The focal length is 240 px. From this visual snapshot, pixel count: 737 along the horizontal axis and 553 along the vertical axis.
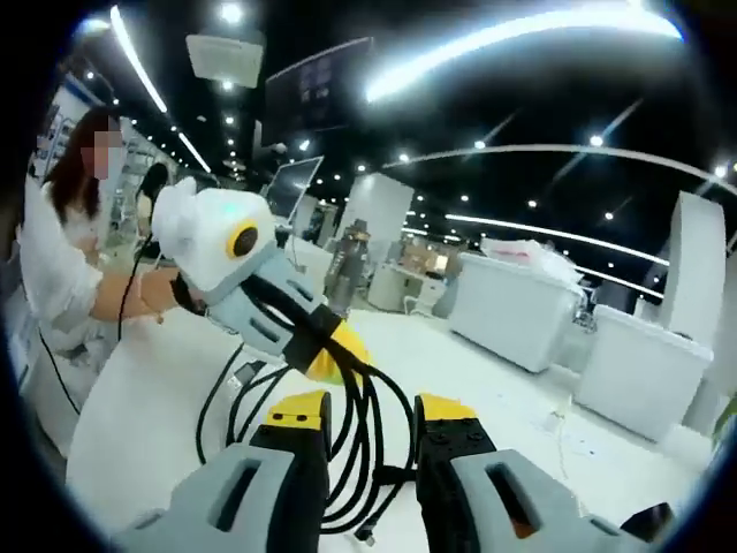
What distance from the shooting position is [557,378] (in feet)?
1.848

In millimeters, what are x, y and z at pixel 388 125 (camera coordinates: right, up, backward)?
(153, 2442, -3363)

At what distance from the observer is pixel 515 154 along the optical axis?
2.809 metres

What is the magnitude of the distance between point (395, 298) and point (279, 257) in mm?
3709

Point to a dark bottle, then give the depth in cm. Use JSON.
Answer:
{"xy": [343, 263], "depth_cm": 51.1}

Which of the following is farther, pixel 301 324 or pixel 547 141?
pixel 547 141

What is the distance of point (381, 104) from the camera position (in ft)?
9.373

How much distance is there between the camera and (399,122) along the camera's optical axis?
10.529 ft

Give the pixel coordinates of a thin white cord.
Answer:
(562,449)

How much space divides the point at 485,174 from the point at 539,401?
13.973 feet

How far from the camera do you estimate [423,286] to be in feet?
10.651

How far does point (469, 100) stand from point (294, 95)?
2.461m

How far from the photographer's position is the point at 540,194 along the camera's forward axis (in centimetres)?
334.7

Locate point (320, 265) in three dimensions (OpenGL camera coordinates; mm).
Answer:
(-553, 109, -2260)

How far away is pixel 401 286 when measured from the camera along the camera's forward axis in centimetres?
382.5

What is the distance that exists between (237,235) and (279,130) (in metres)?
0.943

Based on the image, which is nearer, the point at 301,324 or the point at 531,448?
the point at 301,324

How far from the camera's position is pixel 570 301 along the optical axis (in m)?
0.510

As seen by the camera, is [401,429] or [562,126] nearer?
[401,429]
